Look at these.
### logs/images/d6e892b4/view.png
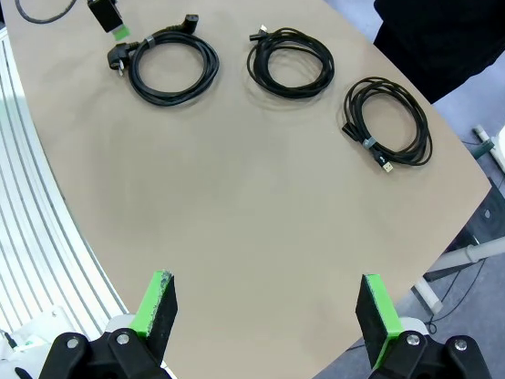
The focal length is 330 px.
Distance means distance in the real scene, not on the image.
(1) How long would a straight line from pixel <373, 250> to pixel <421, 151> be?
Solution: The 3D distance between pixel <373, 250> and pixel <421, 151> comes to 193 mm.
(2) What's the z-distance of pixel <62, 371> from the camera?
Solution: Judging by eye, pixel <62, 371> is 71 mm from the camera.
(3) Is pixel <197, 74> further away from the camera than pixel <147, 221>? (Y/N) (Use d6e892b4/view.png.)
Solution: Y
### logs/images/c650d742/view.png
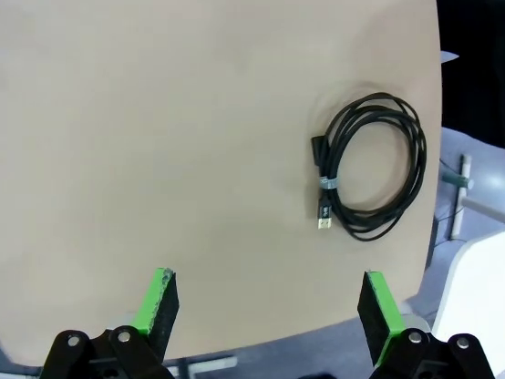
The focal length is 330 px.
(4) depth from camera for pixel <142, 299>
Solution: Judging by eye, pixel <142, 299> is 334 mm from the camera.
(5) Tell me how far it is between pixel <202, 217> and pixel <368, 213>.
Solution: The segment joining pixel <202, 217> and pixel <368, 213> has a length of 193 mm.
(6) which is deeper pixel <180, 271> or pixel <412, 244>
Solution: Of the pair pixel <180, 271> and pixel <412, 244>, the one farther out is pixel <412, 244>.
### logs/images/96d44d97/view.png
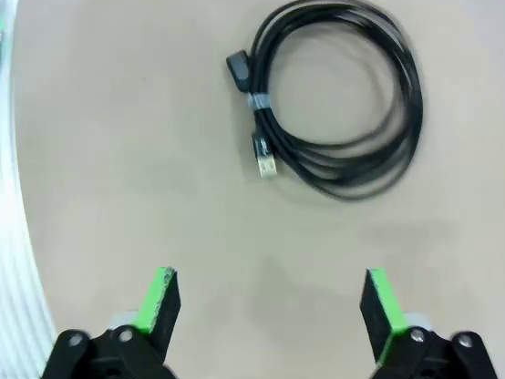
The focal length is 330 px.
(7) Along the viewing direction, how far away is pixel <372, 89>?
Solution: In camera coordinates, pixel <372, 89> has a depth of 259 mm.
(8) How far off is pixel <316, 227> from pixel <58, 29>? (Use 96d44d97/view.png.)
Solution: Pixel <316, 227> lies at a distance from pixel <58, 29> of about 309 mm.
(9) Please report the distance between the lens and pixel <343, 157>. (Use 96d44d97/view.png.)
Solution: In camera coordinates, pixel <343, 157> has a depth of 256 mm.
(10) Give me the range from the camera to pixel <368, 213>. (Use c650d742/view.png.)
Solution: Pixel <368, 213> lies at roughly 372 mm from the camera.
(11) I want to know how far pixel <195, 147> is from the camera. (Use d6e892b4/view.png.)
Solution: The distance between the camera and pixel <195, 147> comes out to 464 mm.
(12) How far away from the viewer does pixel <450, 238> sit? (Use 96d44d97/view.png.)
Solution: Pixel <450, 238> appears at a camera distance of 256 mm.
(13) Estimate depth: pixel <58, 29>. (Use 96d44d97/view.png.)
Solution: The distance from the camera to pixel <58, 29> is 259 mm.
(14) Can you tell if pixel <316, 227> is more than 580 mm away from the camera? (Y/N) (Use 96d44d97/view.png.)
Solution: N
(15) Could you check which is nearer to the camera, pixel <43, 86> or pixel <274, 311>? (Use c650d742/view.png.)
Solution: Between pixel <43, 86> and pixel <274, 311>, the one that comes first in depth is pixel <43, 86>.
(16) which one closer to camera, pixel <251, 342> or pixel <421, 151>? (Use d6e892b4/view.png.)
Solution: Between pixel <251, 342> and pixel <421, 151>, the lens is nearest to pixel <251, 342>.
